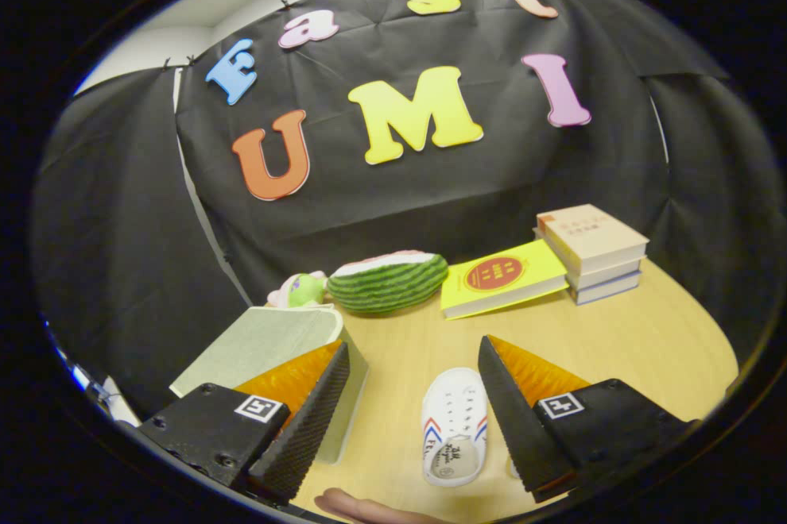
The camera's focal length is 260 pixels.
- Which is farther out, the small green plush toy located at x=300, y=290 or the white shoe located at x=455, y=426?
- For the small green plush toy located at x=300, y=290 versus the white shoe located at x=455, y=426, the deeper object is the small green plush toy.
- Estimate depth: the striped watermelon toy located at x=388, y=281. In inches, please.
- The striped watermelon toy located at x=388, y=281 sits 22.6 inches from the camera.
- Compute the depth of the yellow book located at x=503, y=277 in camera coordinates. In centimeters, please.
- The camera sees the yellow book located at x=503, y=277 at a depth of 55.3 centimeters.
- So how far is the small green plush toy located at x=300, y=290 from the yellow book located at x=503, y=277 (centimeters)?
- Taking depth into account, the small green plush toy located at x=300, y=290 and the yellow book located at x=503, y=277 are 51.0 centimeters apart.
